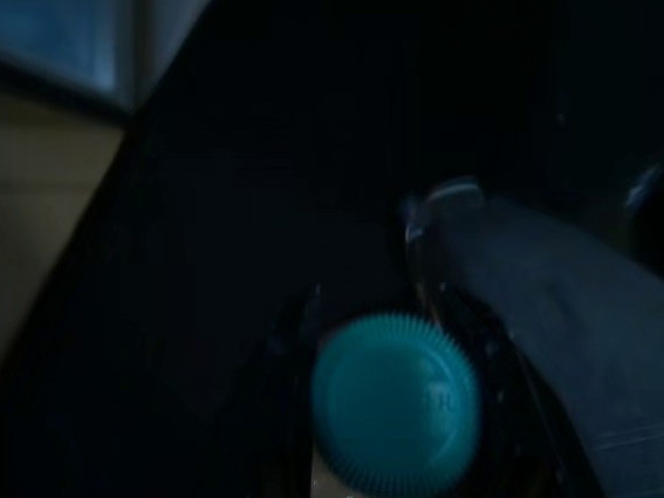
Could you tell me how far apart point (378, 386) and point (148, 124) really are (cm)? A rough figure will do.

61 cm

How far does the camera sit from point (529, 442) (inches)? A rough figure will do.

3 in

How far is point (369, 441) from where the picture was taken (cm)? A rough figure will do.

7 cm

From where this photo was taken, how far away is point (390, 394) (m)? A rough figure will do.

0.08 m

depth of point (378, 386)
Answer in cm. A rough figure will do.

8 cm

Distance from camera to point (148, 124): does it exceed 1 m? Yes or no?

No

